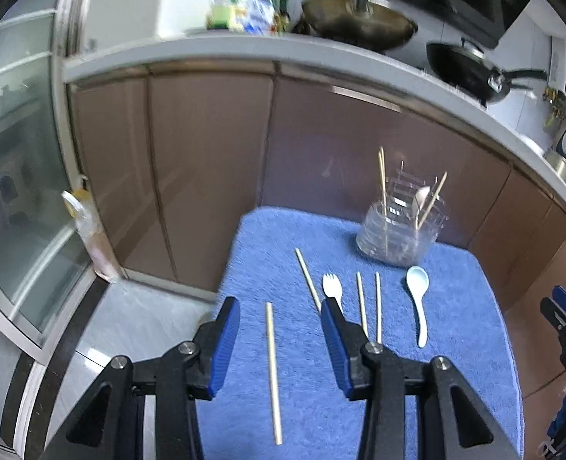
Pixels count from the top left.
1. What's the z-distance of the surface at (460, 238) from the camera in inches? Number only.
19
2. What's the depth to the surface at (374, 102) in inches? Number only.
13
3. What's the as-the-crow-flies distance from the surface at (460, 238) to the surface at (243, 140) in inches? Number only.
22
